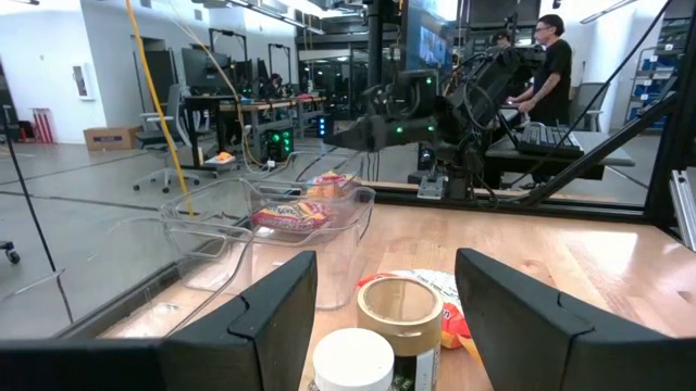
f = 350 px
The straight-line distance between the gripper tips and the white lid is 106 millimetres.
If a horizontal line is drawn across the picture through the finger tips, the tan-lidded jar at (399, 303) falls below it.
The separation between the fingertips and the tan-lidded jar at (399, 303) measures 154 millimetres.
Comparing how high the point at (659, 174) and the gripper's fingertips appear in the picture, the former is higher.
